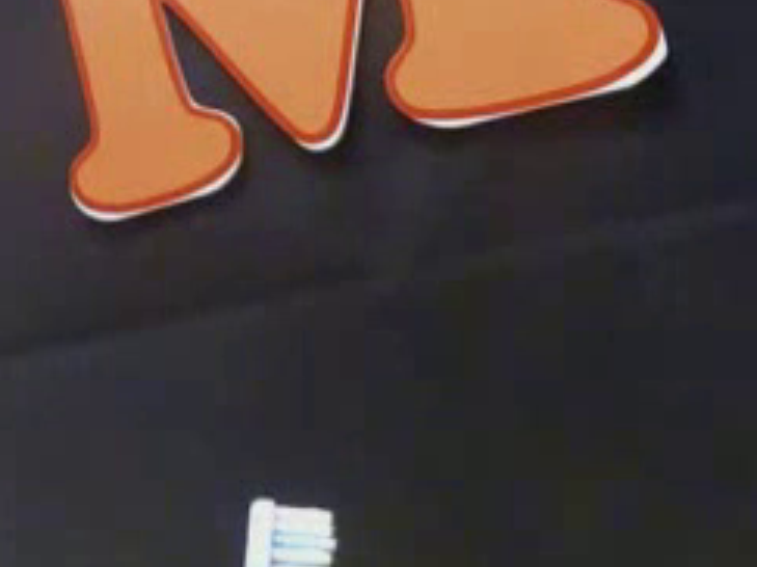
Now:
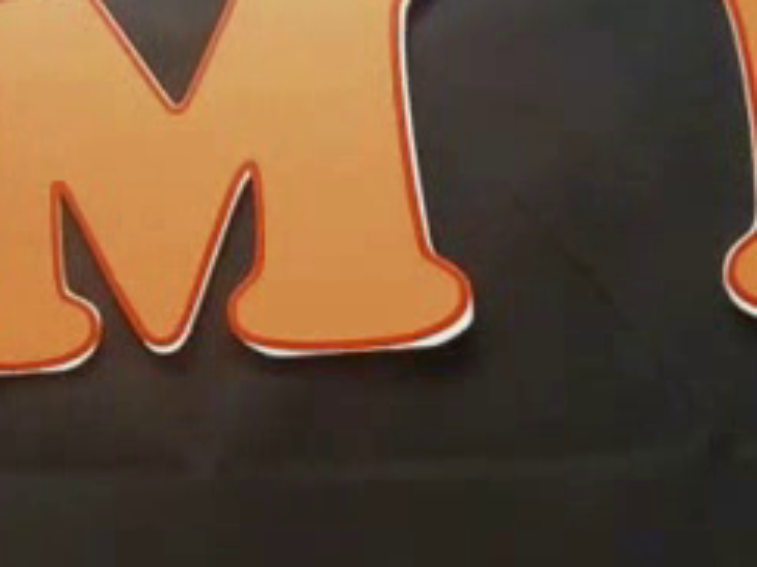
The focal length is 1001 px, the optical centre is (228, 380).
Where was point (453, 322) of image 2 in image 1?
[646, 56]
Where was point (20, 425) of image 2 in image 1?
[170, 266]
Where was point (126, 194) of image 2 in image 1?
out of view
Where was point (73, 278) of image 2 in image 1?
[198, 90]
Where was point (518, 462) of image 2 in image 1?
[751, 211]
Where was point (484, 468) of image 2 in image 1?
[715, 223]
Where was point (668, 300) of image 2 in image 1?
out of view
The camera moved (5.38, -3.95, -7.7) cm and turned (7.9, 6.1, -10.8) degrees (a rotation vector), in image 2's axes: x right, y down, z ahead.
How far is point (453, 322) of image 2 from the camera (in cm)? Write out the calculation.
Match in image 1: (646, 56)
Lens distortion: too large to triangulate
Depth by eye: about 56.2 cm
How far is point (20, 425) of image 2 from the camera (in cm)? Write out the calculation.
Match in image 1: (170, 266)
Lens distortion: too large to triangulate
Depth by eye: about 67.2 cm
